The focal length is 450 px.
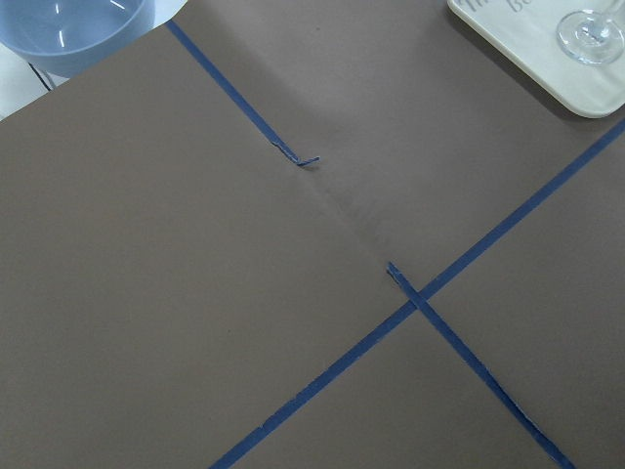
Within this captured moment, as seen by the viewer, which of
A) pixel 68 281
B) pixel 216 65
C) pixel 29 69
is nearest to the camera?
pixel 68 281

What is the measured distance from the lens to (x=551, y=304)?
0.389 meters

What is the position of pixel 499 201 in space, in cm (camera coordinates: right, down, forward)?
(17.3, -3.3, 42.1)

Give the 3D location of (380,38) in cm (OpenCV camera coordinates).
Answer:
(7.2, -21.2, 48.6)

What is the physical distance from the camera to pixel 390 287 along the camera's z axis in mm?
397

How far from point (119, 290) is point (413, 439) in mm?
278

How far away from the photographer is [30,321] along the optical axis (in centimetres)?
39.5

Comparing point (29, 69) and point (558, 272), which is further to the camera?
point (29, 69)

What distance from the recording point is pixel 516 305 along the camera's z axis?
15.34 inches

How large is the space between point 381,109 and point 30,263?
0.362m

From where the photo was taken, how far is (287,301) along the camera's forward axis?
395 mm

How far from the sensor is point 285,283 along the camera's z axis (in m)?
0.401

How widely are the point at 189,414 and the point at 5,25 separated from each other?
49.3cm

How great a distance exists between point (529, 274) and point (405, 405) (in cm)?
15.8

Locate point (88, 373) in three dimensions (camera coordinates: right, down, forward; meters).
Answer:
(-0.188, 0.114, 0.379)

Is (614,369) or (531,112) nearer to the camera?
(614,369)

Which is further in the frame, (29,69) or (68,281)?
(29,69)

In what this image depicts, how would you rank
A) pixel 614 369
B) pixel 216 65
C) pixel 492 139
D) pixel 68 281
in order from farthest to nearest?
pixel 216 65 → pixel 492 139 → pixel 68 281 → pixel 614 369

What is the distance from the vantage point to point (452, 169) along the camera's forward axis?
43.3 centimetres

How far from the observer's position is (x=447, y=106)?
45.6 cm

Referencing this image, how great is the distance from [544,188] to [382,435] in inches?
10.52

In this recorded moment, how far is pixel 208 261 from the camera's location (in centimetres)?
40.9

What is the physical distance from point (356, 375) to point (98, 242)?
26.1 cm
